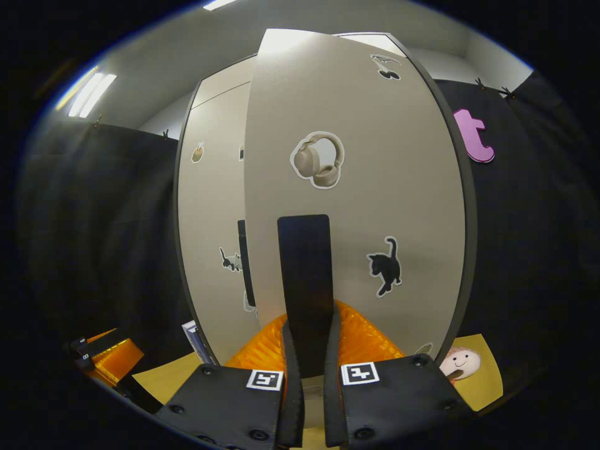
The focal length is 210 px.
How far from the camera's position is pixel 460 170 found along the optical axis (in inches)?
4.52

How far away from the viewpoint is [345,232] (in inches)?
5.31

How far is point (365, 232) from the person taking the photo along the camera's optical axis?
134mm

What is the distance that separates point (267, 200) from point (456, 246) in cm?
15.1

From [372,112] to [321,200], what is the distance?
0.299 feet

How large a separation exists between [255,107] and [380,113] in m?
0.10

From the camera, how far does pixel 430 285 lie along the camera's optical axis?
123mm

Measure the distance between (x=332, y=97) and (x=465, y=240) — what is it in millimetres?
169

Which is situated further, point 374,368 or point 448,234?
point 448,234

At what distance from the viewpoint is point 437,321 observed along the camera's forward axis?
0.401ft

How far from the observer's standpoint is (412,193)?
0.414ft

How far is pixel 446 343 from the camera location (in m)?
0.12

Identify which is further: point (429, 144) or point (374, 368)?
point (429, 144)

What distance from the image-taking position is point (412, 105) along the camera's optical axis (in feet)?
0.38

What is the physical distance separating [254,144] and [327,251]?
0.10 meters

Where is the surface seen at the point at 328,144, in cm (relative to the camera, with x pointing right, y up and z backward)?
(2.0, 6.5, -13.2)

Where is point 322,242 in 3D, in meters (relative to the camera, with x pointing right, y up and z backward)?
(0.014, -0.013, -0.124)

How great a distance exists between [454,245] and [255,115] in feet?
0.65

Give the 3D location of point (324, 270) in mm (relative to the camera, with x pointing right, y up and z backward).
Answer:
(16, -33, -123)

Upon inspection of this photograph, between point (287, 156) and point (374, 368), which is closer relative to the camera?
point (374, 368)

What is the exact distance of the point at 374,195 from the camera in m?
0.13
